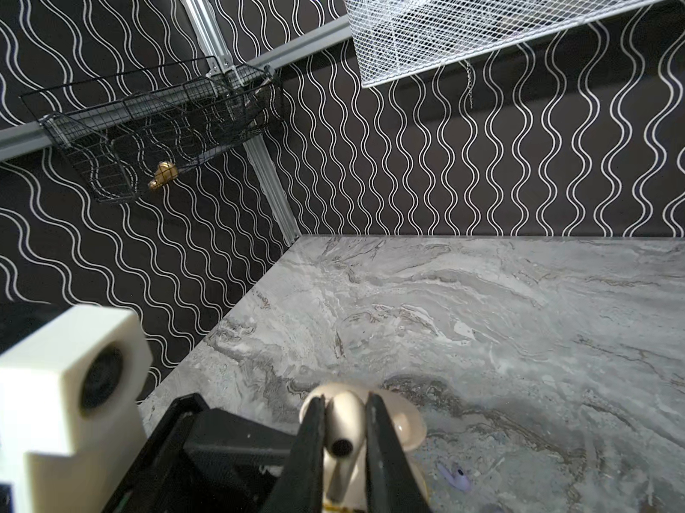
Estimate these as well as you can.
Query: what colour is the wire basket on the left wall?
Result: It's black.
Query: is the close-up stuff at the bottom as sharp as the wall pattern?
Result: No, the nearest parts at the bottom look softer than the wall pattern.
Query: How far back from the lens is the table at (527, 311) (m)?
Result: 0.401 m
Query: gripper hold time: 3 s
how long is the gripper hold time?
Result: 3 s
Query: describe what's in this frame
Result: A wrist-camera view of dark gripper fingers at a cream-coloured object over a marbled surface, with wavy-striped walls and wire baskets behind.
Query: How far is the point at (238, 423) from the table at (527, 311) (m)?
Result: 0.405 m
